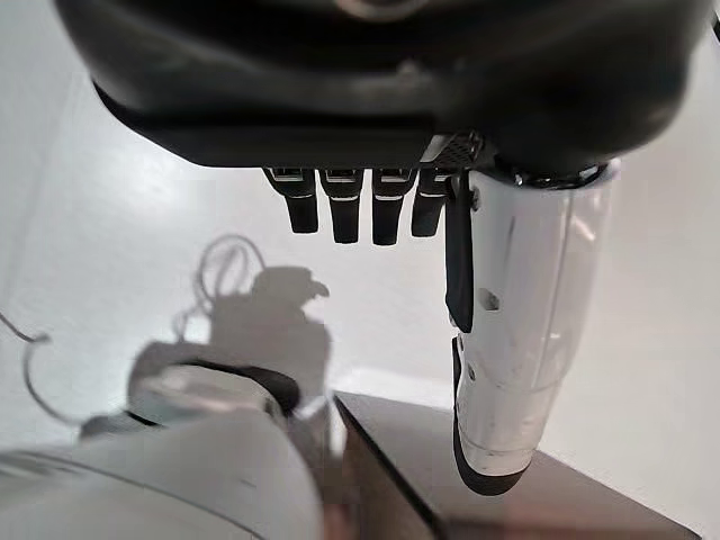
Please report the distance between the lens and the spot at pixel x=681, y=468. Tell me briefly.
27.9 in, roughly.
Camera distance of the spot at pixel x=81, y=142? Answer in a sentence.
The depth is 20.9 in.
please estimate depth for the spot at pixel x=239, y=223
Tell me briefly.
22.5 in, roughly.
What distance separates the spot at pixel x=242, y=344 from the camera? Tell me briefly.
About 20.8 in.
From the camera, how far is the spot at pixel x=394, y=396? Tell me briefly.
22.7 in from the camera.
In three-dimensional space, how far apart are the spot at pixel x=242, y=344 and the spot at pixel x=394, y=396? Tell me briefly.
Around 9.7 in, point to point.
Where along the depth axis is the spot at pixel x=657, y=200, counting from the camera? Answer in a sentence.
The camera is 34.3 in from the spot at pixel x=657, y=200.
